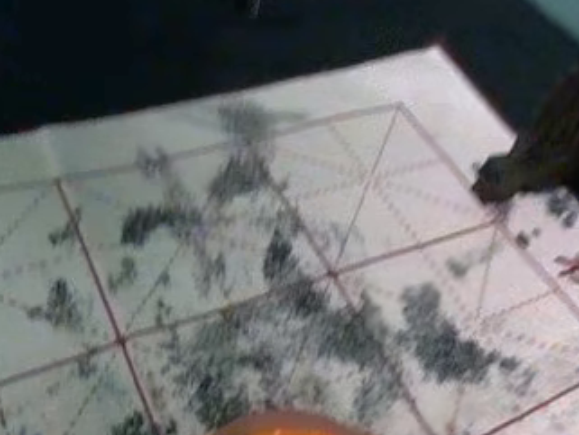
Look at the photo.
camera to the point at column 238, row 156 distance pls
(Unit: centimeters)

37.9 cm

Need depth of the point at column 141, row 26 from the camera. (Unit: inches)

17.7 in

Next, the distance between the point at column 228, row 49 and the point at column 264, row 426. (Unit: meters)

0.255 m

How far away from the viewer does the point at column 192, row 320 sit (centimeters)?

30.6 cm

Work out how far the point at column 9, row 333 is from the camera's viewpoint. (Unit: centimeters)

29.5 cm

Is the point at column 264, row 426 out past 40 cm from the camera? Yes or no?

No

